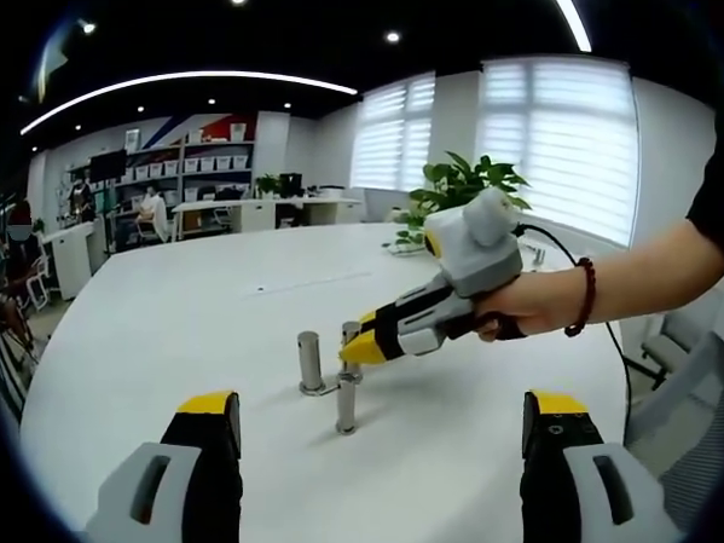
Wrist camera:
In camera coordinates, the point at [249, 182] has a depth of 484.9 cm.
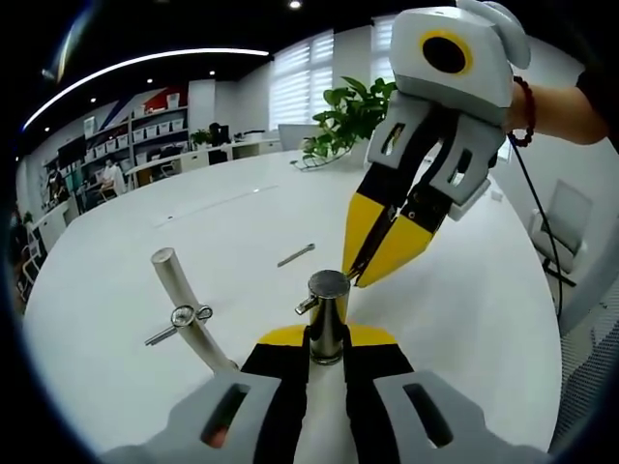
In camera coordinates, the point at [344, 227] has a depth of 28.5 cm.
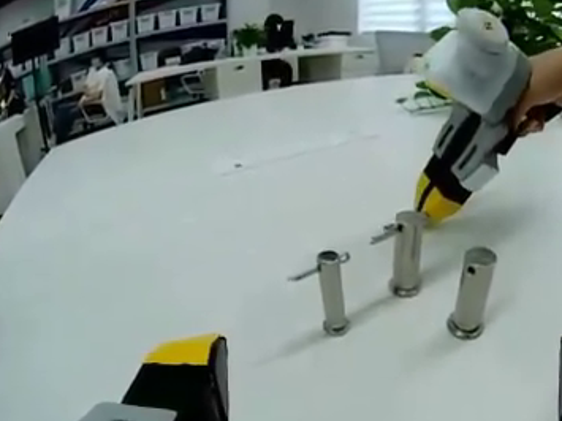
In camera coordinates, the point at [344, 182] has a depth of 41.4 cm.
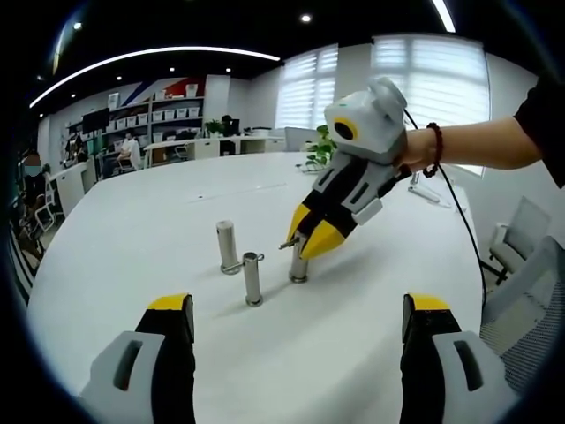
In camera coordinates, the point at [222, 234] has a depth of 19.3 cm.
